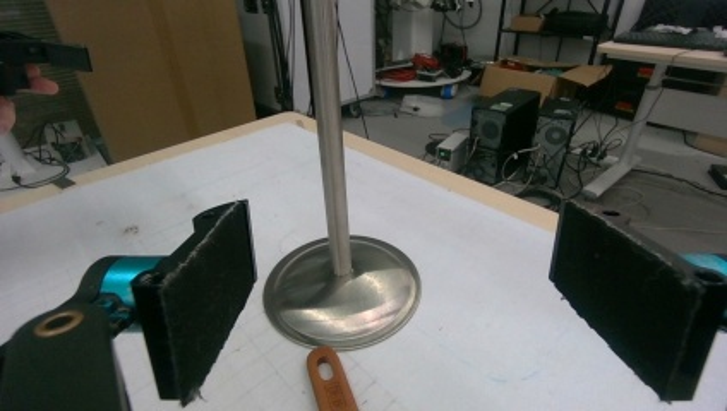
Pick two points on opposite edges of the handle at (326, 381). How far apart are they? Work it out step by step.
True span ≈ 2.2 cm
Edge pixels: (313, 386), (344, 376)
Span in pixels = √((344 - 313)² + (386 - 376)²) = 33 px
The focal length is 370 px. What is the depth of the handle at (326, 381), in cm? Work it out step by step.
Distance = focal length × true span / span in pixels = 370 × 2.2 / 33 = 24.7 cm
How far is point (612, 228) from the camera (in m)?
0.076
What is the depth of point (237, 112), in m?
2.074
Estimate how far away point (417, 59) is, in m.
2.867
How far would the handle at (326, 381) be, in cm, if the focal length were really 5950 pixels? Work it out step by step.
Distance = focal length × true span / span in pixels = 5950 × 2.2 / 33 = 396.7 cm
